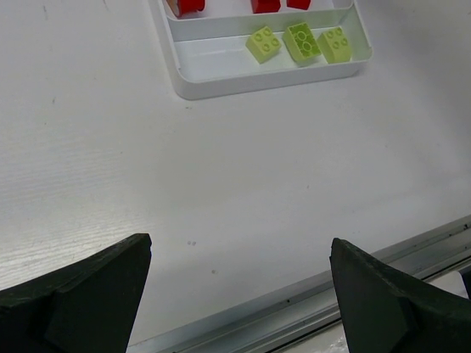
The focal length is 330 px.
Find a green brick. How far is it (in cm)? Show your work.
Pixel: (262, 42)
Opposite edges: (254, 32), (272, 57)
Apparent span = sqrt((272 - 254)^2 + (57 - 32)^2) = 31 px
Actual span ≈ 3.7 cm
Depth = focal length * actual span / apparent span = 330 * 3.7 / 31 = 39.4 cm
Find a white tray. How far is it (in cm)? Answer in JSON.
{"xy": [210, 61], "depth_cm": 41.0}
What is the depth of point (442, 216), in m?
0.495
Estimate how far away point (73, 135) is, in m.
0.352
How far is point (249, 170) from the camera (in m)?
0.408
